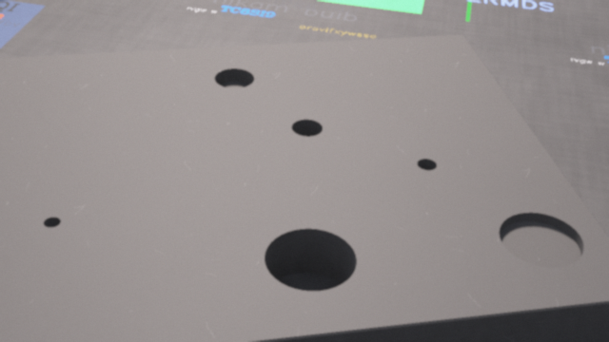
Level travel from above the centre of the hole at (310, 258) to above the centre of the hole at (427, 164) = 66 mm
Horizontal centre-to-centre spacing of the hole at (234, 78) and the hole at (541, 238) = 141 mm
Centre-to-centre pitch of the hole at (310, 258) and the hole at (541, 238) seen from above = 75 mm
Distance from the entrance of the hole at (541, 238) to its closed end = 4 mm
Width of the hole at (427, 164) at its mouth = 7 mm
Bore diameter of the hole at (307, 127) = 12 mm
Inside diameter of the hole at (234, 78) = 16 mm
